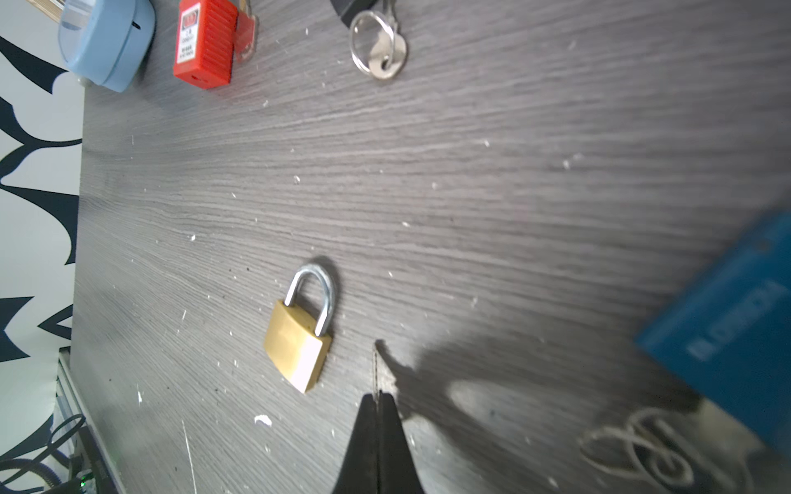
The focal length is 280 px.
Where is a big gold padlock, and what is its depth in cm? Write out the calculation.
Position in the image: (300, 338)
Edge pixels: (284, 377), (322, 267)
Size in pixels = √((322 - 284)² + (377 - 267)²) = 116 px
Physical size ≈ 5.2 cm
Distance from the camera = focal length × physical size / size in pixels = 280 × 5.2 / 116 = 12.6 cm
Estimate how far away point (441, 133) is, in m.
0.101
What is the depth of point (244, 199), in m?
0.172
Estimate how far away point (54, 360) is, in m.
0.490
